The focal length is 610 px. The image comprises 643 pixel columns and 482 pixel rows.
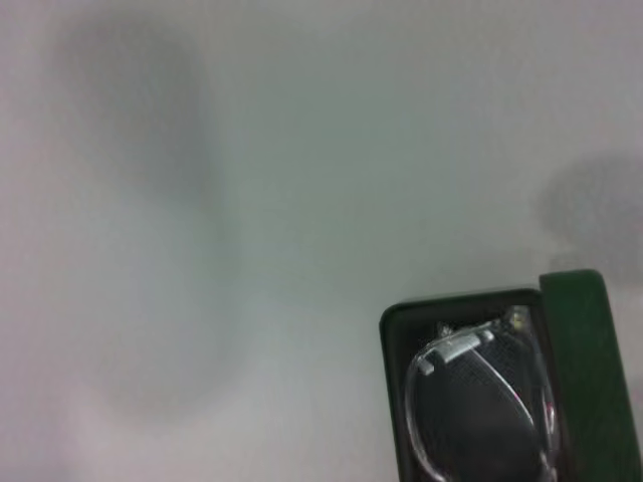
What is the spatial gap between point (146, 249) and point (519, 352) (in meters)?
0.156

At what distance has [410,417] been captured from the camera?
23.1cm

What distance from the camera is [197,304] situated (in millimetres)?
252

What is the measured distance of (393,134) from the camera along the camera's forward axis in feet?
0.852

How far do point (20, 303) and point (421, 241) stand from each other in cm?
16.9

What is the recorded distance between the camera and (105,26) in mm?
276

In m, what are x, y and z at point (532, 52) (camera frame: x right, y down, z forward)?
(0.087, -0.081, 0.262)

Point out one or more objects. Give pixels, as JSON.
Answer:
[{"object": "green glasses case", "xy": [578, 382]}, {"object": "clear glasses", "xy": [472, 403]}]

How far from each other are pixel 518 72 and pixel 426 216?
7.4cm

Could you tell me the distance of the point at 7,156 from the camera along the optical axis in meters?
0.268

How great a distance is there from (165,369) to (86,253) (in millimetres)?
60

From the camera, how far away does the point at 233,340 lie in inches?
9.78

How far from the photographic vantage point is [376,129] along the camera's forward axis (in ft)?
0.855

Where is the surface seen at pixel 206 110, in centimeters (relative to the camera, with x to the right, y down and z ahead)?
(-5.3, -5.7, 26.6)

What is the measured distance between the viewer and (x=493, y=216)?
0.251 m
